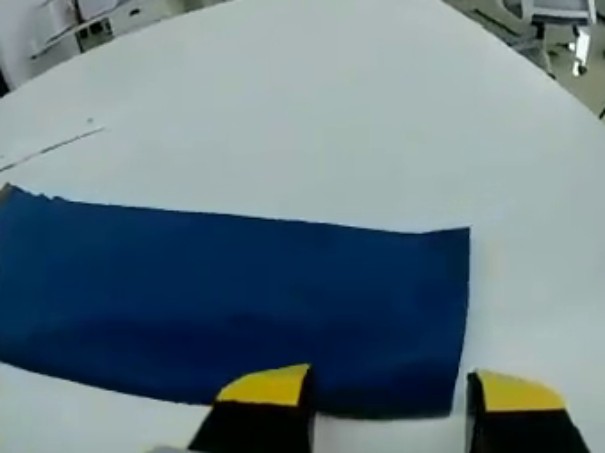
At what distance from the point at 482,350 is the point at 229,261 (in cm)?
12.9

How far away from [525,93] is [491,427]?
28.0 cm

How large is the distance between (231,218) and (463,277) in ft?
0.433

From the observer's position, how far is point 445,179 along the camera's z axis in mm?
204

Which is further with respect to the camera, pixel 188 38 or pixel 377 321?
pixel 188 38

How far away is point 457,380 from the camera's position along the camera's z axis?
0.410 ft

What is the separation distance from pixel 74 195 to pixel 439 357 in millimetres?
311

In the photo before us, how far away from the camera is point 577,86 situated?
5.400 ft

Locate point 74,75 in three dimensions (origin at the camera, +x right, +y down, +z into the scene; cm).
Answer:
(-51.4, -30.1, 66.0)

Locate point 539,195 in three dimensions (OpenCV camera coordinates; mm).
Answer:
(130, -16, 178)

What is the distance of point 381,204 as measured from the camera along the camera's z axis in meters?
0.201

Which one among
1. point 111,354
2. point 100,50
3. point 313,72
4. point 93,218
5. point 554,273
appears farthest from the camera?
point 100,50

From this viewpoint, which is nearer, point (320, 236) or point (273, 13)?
point (320, 236)

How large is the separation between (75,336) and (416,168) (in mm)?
224

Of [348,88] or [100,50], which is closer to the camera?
[348,88]

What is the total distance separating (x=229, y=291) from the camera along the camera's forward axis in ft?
0.591

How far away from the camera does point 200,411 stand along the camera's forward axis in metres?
0.142

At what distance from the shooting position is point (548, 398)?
0.073 meters

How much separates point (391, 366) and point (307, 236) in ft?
0.272

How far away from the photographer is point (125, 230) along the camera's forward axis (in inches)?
9.19

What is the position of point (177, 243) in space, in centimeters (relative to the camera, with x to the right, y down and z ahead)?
(-7.4, 1.1, 21.3)

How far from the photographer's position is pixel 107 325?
0.180 metres

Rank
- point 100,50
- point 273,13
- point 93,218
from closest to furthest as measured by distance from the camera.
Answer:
1. point 93,218
2. point 273,13
3. point 100,50
